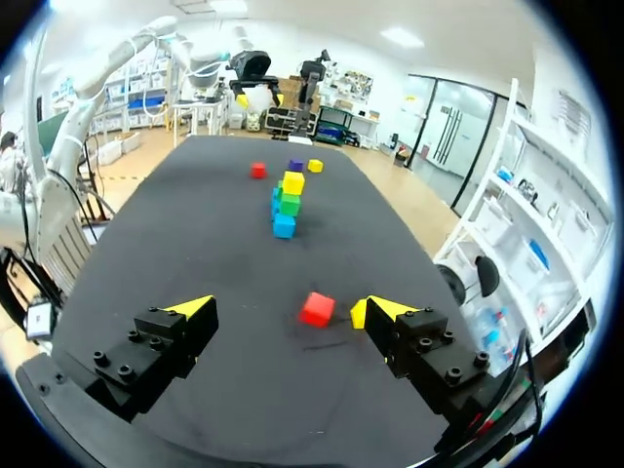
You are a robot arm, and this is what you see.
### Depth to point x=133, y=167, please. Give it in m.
1.87

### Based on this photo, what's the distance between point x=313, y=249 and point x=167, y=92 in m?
4.56

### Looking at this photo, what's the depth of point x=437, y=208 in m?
2.76

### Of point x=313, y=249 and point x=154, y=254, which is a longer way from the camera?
point x=313, y=249

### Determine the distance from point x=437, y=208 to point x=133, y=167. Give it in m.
4.40

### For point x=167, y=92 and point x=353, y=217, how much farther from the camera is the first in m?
2.37

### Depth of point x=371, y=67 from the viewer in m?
3.50

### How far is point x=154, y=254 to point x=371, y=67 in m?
5.33

